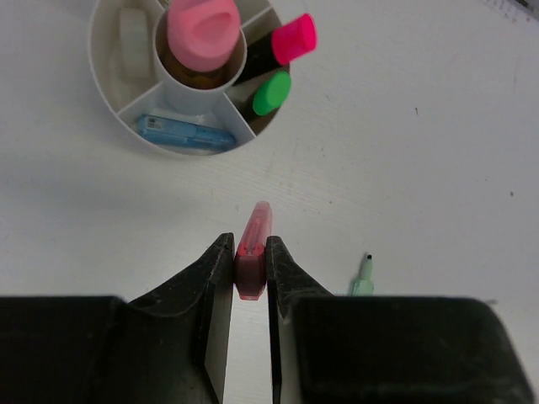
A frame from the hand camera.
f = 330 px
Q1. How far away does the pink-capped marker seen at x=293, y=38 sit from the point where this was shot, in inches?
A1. 9.2 in

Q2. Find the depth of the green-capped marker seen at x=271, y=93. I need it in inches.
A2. 8.8 in

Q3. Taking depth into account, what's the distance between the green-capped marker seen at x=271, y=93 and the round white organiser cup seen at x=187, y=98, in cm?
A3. 6.5 cm

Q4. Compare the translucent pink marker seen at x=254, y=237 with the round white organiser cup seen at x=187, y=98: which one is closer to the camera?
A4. the translucent pink marker

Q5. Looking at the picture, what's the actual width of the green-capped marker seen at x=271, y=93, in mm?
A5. 19 mm

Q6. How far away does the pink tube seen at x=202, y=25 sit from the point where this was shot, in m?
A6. 0.180 m

